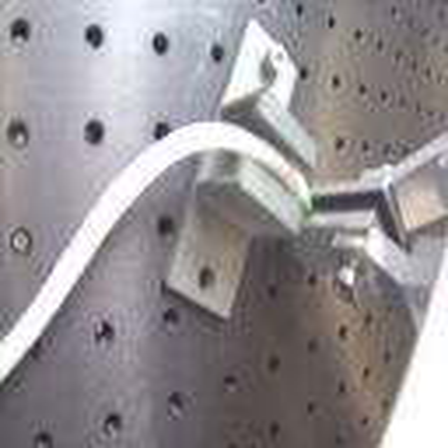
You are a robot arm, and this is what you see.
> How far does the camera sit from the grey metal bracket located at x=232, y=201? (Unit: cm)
12.0 centimeters
